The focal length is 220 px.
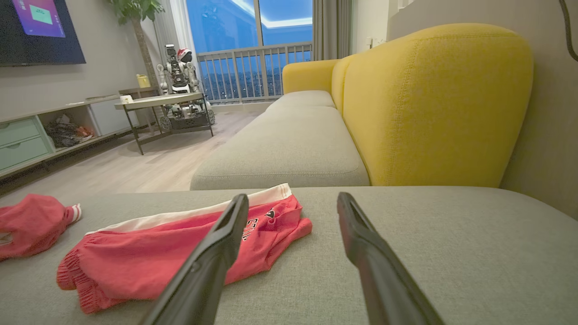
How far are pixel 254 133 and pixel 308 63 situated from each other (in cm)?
178.1

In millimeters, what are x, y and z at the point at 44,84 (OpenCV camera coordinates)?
(-2117, -665, 1830)

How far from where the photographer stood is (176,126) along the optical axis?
257.3 cm

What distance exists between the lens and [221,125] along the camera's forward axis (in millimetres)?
2656

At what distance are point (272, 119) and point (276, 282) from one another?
0.97 metres

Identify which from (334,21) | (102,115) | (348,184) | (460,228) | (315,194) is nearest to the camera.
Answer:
(460,228)

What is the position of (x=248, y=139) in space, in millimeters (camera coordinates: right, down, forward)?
(-153, -80, 843)

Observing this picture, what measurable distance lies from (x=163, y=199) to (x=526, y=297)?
0.57 m

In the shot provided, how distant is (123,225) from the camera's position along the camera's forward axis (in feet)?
0.99

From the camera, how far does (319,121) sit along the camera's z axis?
104.9 cm

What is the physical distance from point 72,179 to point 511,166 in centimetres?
235.4

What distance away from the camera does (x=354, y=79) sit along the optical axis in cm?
97.4

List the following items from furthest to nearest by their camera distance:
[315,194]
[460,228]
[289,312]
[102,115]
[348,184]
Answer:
[102,115] > [348,184] > [315,194] > [460,228] > [289,312]

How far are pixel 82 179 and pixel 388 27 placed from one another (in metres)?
2.34

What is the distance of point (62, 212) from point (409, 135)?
67.8 centimetres

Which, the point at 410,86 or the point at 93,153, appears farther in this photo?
the point at 93,153

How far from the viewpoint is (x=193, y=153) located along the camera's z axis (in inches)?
72.33

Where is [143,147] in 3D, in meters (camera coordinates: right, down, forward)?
(-1.419, -0.132, 2.163)

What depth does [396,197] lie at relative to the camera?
0.41 metres

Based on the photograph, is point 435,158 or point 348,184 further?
point 348,184

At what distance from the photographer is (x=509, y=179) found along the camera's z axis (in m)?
0.49

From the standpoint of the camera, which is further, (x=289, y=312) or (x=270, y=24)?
(x=270, y=24)

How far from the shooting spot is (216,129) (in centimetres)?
250.7
